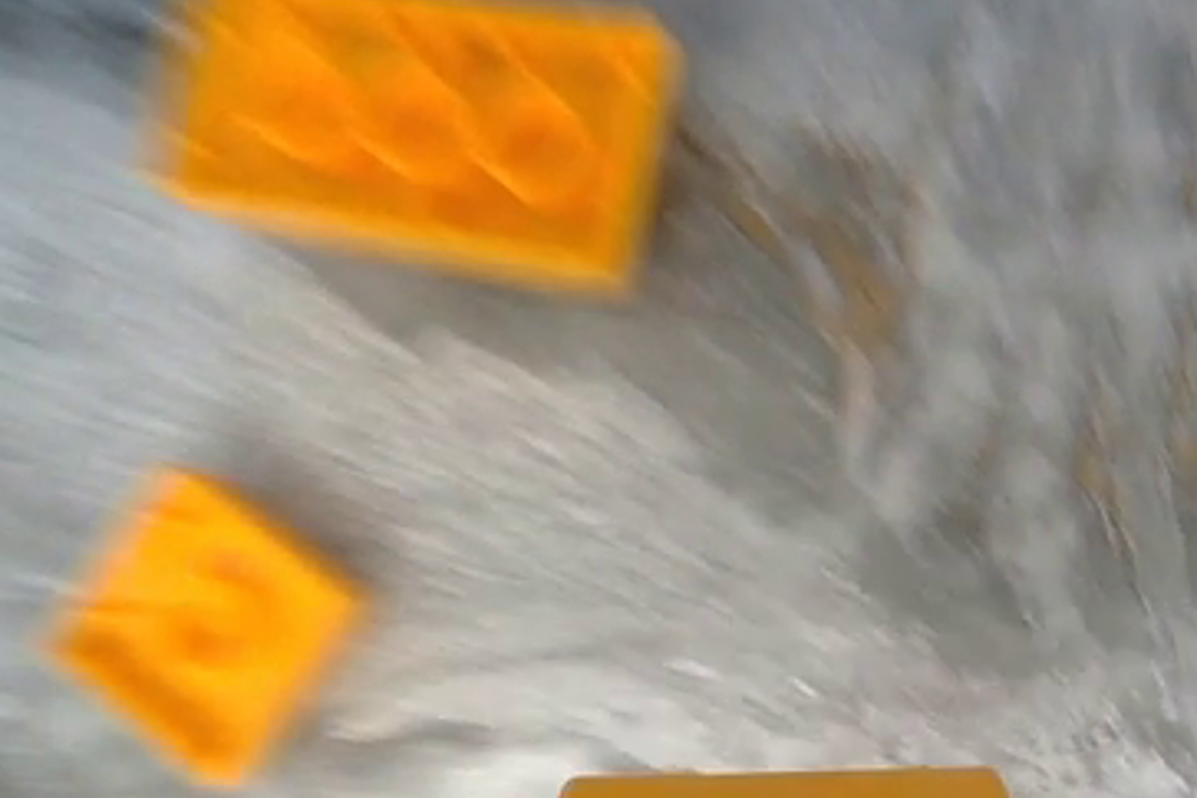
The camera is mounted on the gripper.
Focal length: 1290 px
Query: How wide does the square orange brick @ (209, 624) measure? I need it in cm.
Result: About 3.4 centimetres across.
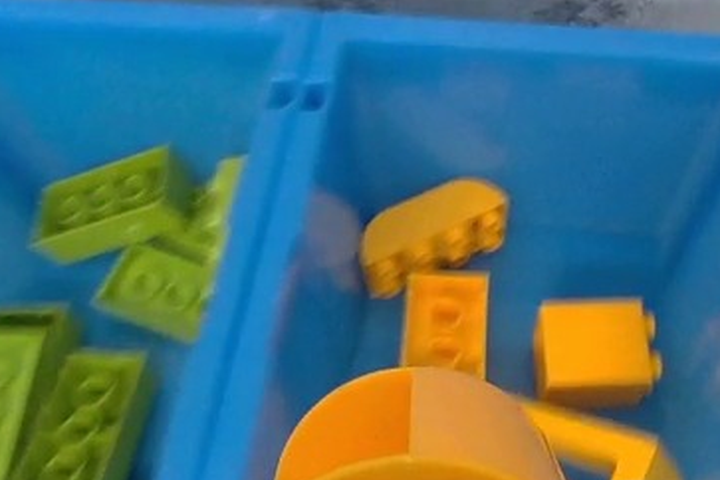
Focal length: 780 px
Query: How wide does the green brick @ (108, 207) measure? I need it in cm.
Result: About 3.7 centimetres across.
